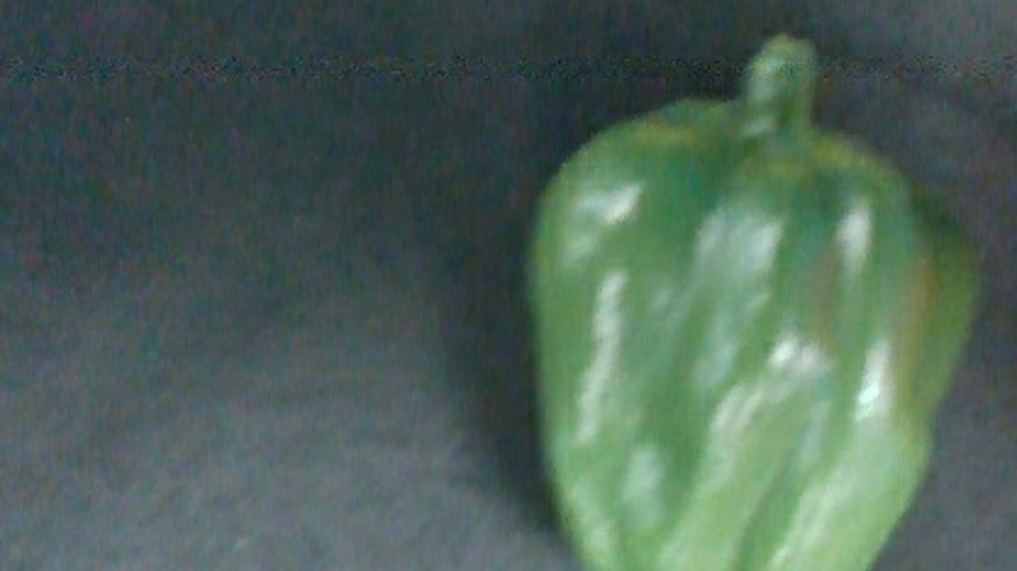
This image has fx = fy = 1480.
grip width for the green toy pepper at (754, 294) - 2.0 inches
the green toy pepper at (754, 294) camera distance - 5.8 inches
